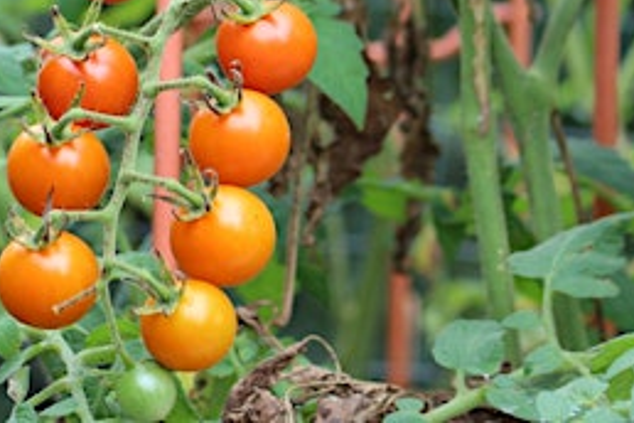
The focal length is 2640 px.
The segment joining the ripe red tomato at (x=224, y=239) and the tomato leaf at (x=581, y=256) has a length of 17.0 centimeters.
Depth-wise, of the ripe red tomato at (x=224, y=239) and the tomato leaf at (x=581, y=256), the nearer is the ripe red tomato.
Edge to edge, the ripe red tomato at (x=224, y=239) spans 2.7 centimeters.
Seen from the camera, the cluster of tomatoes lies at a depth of 68.4 centimeters.
